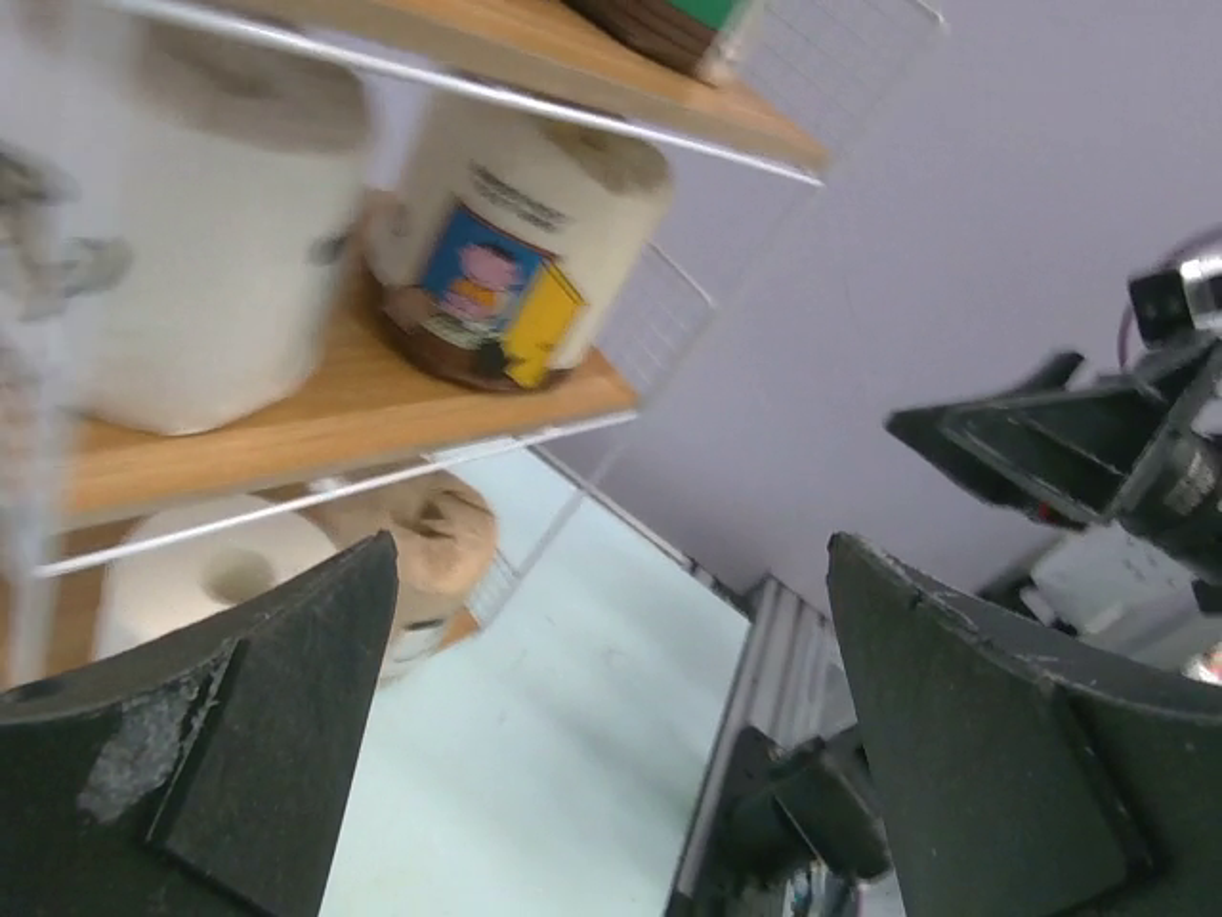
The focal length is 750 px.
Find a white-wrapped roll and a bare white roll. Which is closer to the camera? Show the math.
White-wrapped roll: pixel (524, 224), depth ≈ 30.0 cm
Bare white roll: pixel (163, 591), depth ≈ 35.4 cm
Depths: 30.0 < 35.4
Closer: white-wrapped roll
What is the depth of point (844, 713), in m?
0.735
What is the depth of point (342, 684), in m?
0.120
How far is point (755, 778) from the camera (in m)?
0.605
